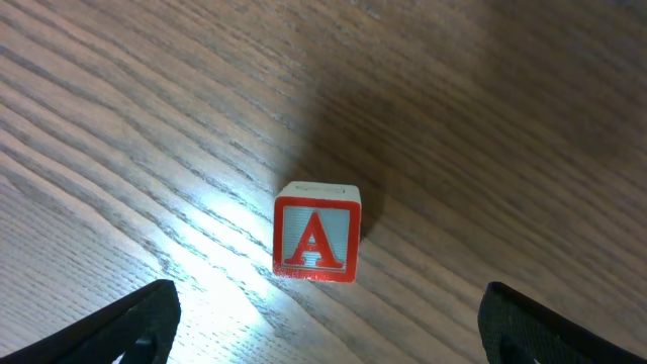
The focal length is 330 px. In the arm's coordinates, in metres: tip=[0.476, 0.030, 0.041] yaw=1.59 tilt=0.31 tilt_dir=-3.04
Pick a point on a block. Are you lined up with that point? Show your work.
Block: at (317, 207)
Spot straight below the gripper: (324, 271)
Offset right in the picture ≈ -0.002 m
Offset up in the picture ≈ 0.023 m
Picture right, in the arm's axes = (cos(yaw), sin(yaw)) = (cos(1.59), sin(1.59)) = (-0.019, 1.000)
Picture up, in the arm's axes = (-sin(yaw), cos(yaw)) = (-1.000, -0.019)
Move = offset right × picture right + offset up × picture up = -0.002 × (-0.019, 1.000) + 0.023 × (-1.000, -0.019) = (-0.023, -0.002) m
New position = tip + move = (0.476, 0.030) + (-0.023, -0.002) = (0.453, 0.028) m
Length of the move = √((-0.023)² + (-0.002)²) = 0.023 m
Lined up (within 0.02 m)? 0.023 ≥ 0.02, so no
